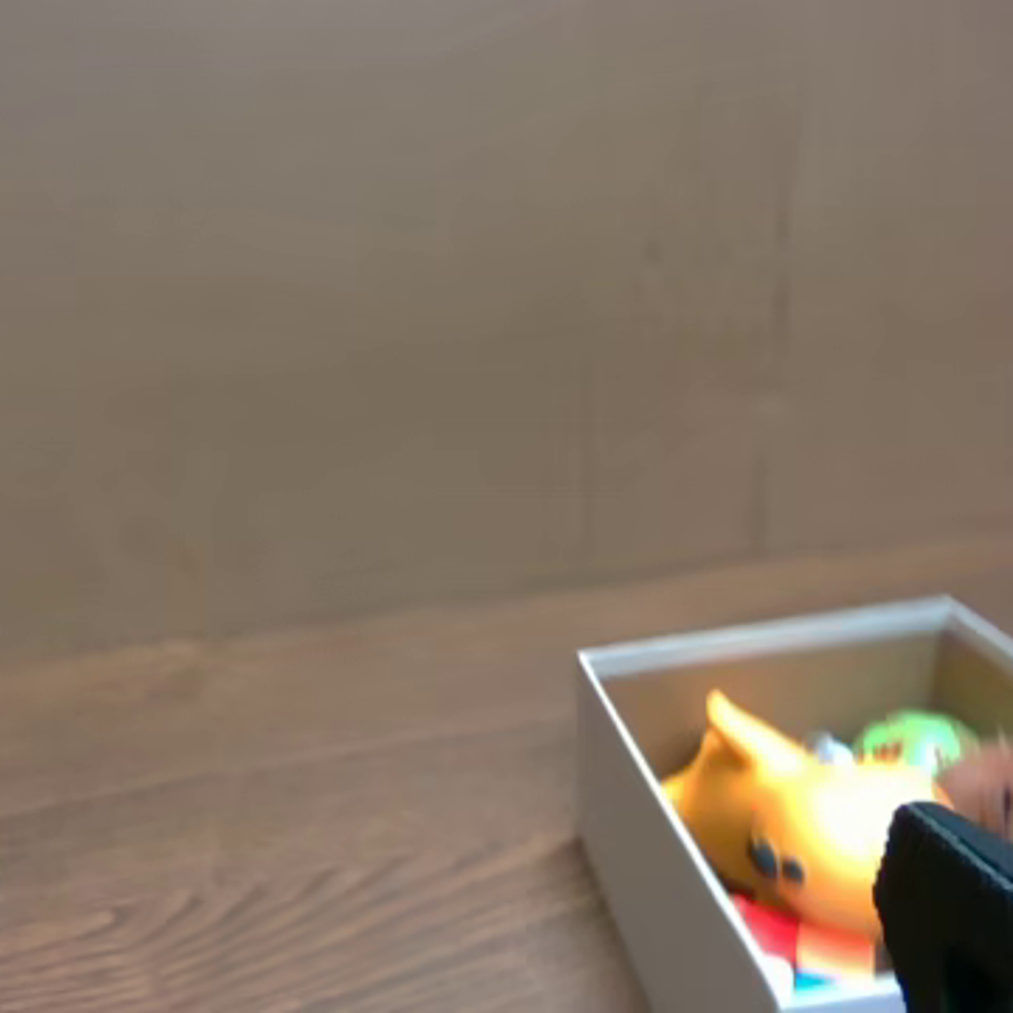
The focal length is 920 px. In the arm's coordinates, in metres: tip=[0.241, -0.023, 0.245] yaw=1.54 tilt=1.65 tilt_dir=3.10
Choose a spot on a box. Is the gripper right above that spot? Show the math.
Box: pixel (820, 671)
Going straight down, the gripper lands: below the image
Offset right in the image ≈ 0.175 m
Offset up in the image ≈ 0.297 m
Image right, in the arm's axes = (cos(yaw), sin(yaw)) = (cos(1.54), sin(1.54)) = (0.031, 1.000)
Image up, in the arm's axes = (-sin(yaw), cos(yaw)) = (-1.000, 0.031)
Move = offset right × image right + offset up × image up = 0.175 × (0.031, 1.000) + 0.297 × (-1.000, 0.031) = (-0.292, 0.184) m
Goal = tip + move = (0.241, -0.023) + (-0.292, 0.184) = (-0.051, 0.161) m
Distance to move = √((-0.292)² + 0.184²) = 0.345 m
Lined up (within 0.02 m)? 0.345 ≥ 0.02, so no
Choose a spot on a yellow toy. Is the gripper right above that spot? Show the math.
Yellow toy: pixel (783, 814)
Going straight down, the gripper lands: below the image
Offset right in the image ≈ 0.118 m
Offset up in the image ≈ 0.188 m
Image right, in the arm's axes = (cos(yaw), sin(yaw)) = (cos(1.54), sin(1.54)) = (0.031, 1.000)
Image up, in the arm's axes = (-sin(yaw), cos(yaw)) = (-1.000, 0.031)
Move = offset right × image right + offset up × image up = 0.118 × (0.031, 1.000) + 0.188 × (-1.000, 0.031) = (-0.184, 0.124) m
Goal = tip + move = (0.241, -0.023) + (-0.184, 0.124) = (0.057, 0.101) m
Distance to move = √((-0.184)² + 0.124²) = 0.222 m
Lined up (within 0.02 m)? 0.222 ≥ 0.02, so no
